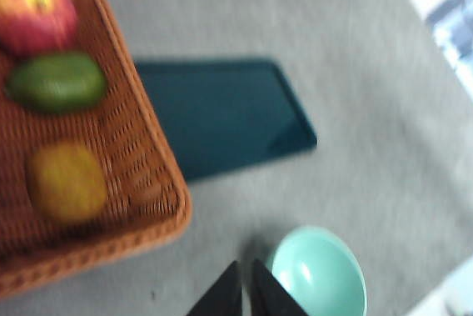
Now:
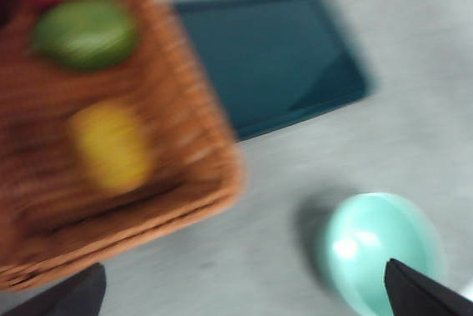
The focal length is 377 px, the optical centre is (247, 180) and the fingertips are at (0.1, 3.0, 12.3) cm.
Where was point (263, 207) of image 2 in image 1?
[210, 243]
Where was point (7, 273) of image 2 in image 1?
out of view
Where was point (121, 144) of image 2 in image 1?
[80, 177]
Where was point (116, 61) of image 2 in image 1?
[84, 107]
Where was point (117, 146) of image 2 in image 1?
[77, 178]
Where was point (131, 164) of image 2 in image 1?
[87, 196]
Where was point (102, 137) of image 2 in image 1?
[64, 169]
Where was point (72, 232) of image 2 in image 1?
[20, 256]
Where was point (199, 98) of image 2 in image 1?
[159, 139]
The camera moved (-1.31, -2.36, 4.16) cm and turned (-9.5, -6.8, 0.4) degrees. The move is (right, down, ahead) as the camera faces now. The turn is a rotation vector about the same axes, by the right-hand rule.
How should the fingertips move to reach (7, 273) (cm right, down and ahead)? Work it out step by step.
In image 1: out of view, so can't triangulate
Depth: about 21.8 cm
Right of the camera: about -13.7 cm
Down from the camera: about 5.3 cm
From the fingertips = (right, down, depth) - fingertips = (-13.7, 5.3, 21.8) - (0.1, 3.0, 12.3) = (-13.8, 2.3, 9.5) cm
Between the fingers? no
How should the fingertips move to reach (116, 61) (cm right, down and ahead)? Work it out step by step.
In image 1: (84, 107)
Lens distortion: too large to triangulate
Depth: about 31.7 cm
Right of the camera = (x - centre x) * depth / focal length = (116 - 247) * 31.7 / 377 = -11.0 cm
Down from the camera = (y - centre y) * depth / focal length = (61 - 180) * 31.7 / 377 = -10.0 cm
From the fingertips = (right, down, depth) - fingertips = (-11.0, -10.0, 31.7) - (0.1, 3.0, 12.3) = (-11.1, -13.0, 19.4) cm
Between the fingers? no
